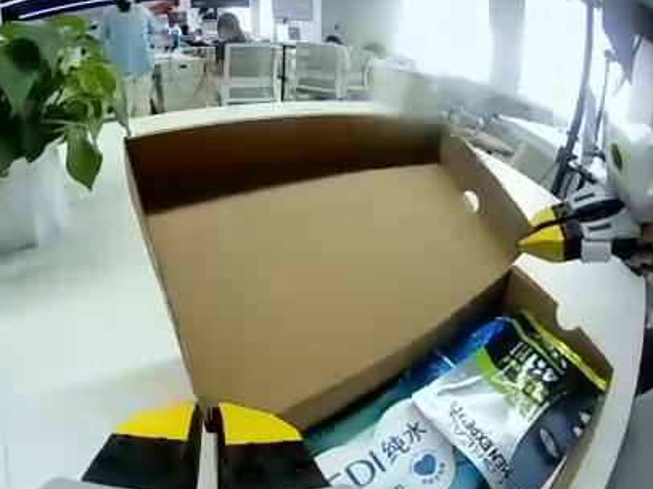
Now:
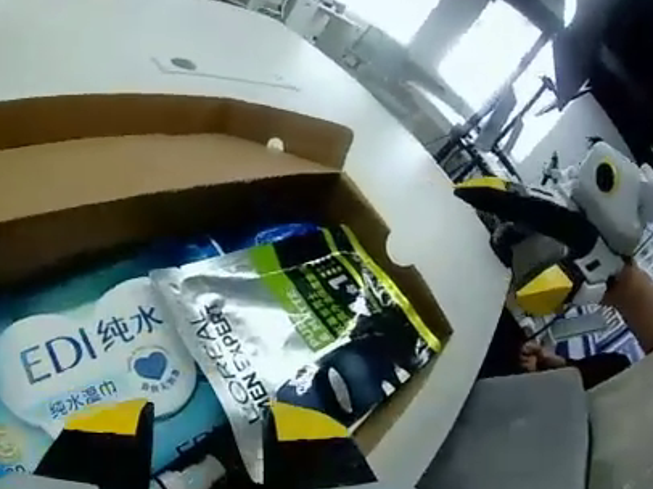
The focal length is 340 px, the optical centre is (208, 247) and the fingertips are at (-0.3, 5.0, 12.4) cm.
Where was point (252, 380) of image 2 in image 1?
[495, 454]
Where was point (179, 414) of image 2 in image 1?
out of view
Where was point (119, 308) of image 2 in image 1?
[393, 428]
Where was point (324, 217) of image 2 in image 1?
[508, 308]
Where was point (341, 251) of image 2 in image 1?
[528, 335]
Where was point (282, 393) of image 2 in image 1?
[513, 457]
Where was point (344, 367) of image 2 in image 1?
[549, 424]
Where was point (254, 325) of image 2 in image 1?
[487, 414]
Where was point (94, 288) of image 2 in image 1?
[368, 418]
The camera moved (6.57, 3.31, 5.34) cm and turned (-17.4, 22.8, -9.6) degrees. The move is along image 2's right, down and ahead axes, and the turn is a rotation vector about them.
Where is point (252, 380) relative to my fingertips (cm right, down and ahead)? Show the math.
In image 1: (495, 454)
Lens distortion: too large to triangulate
Depth ≈ 14.7 cm
Right of the camera ≈ 2.0 cm
Down from the camera ≈ 6.1 cm
From the fingertips = (right, down, depth) − fingertips = (2.0, 6.1, 14.7) − (-0.3, 5.0, 12.4) = (2.3, 1.1, 2.3) cm
Between the fingers? no
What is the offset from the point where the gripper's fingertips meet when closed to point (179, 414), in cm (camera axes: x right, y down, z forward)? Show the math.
In image 1: out of view, so can't triangulate
Depth ≈ 14.5 cm
Right of the camera ≈ -1.4 cm
Down from the camera ≈ 7.8 cm
From the fingertips = (right, down, depth) − fingertips = (-1.4, 7.8, 14.5) − (-0.3, 5.0, 12.4) = (-1.1, 2.8, 2.1) cm
Between the fingers? no
